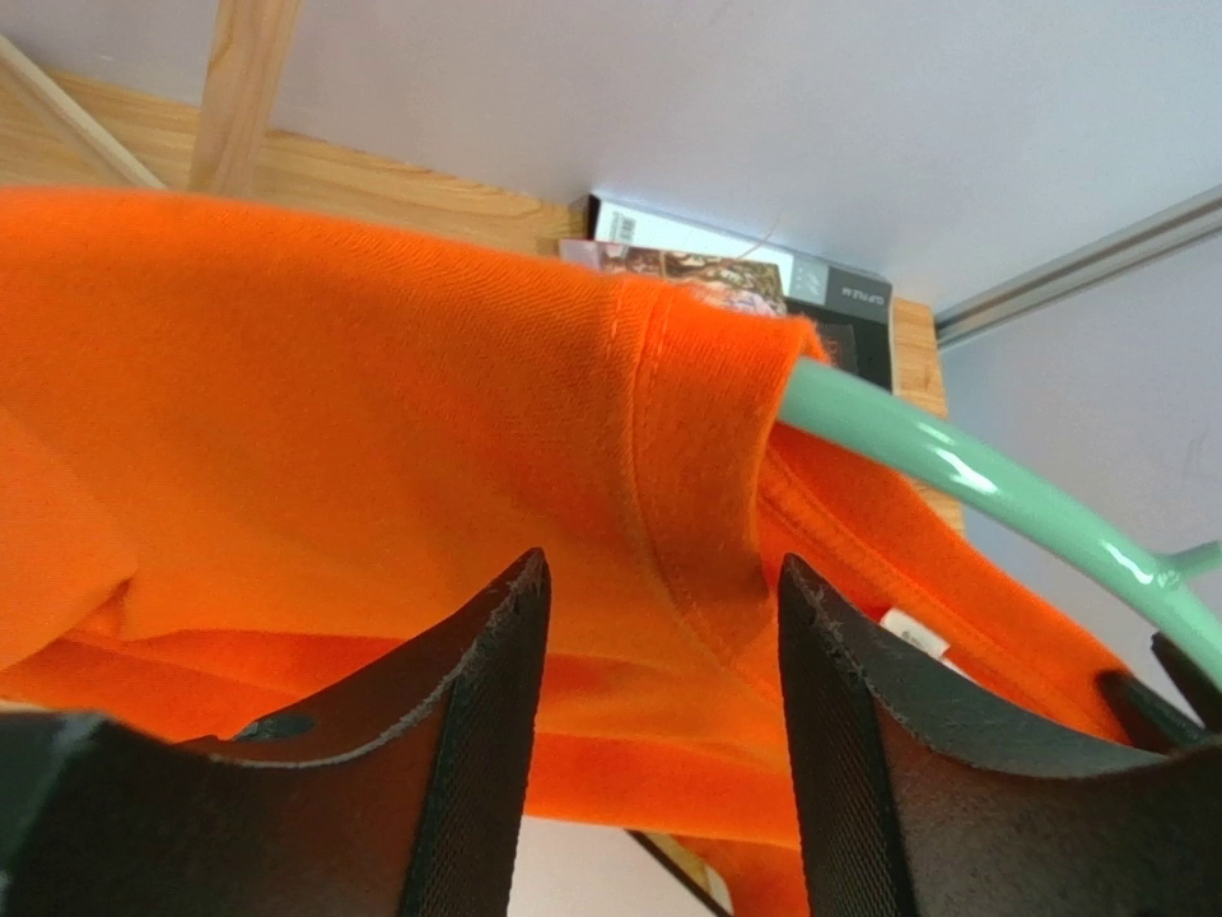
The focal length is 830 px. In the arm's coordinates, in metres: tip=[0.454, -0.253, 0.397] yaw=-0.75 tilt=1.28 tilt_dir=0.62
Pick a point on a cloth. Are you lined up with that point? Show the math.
Cloth: at (228, 418)
Where the gripper would land if it went straight down: (644, 577)
Gap right in the image ~ -0.070 m
Gap up in the image ~ 0.030 m
Image right, in the arm's axes = (cos(yaw), sin(yaw)) = (cos(-0.75), sin(-0.75)) = (0.732, -0.682)
Image up, in the arm's axes = (-sin(yaw), cos(yaw)) = (0.682, 0.732)
Move = gap right * image right + gap up * image up = -0.070 * (0.732, -0.682) + 0.030 * (0.682, 0.732) = (-0.031, 0.070) m
Target = tip + move = (0.454, -0.253) + (-0.031, 0.070) = (0.423, -0.183) m
Distance to move = sqrt((-0.031)**2 + 0.070**2) = 0.077 m
Lined up (within 0.02 m)? 0.077 >= 0.02, so no
